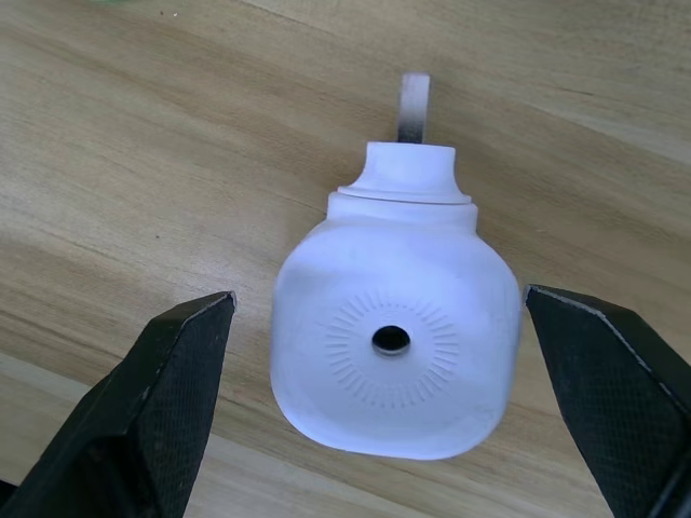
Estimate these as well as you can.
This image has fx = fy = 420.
how far away is the point at column 675, row 313 from the camera in this shot
Measure in inches.
=> Somewhere near 4.8 inches.
what depth is the heater located at column 393, row 341 at
Measure in inches.
=> About 3.5 inches.
How far is the point at column 121, row 365 from me, looking through this camera? Measure in inches.
=> Around 2.6 inches.
What is the depth value of the point at column 526, row 24? Measure in inches.
=> Depth: 4.2 inches.
Which is farther out, the point at column 232, row 257 or the point at column 588, row 421?
=> The point at column 232, row 257, I'd say.
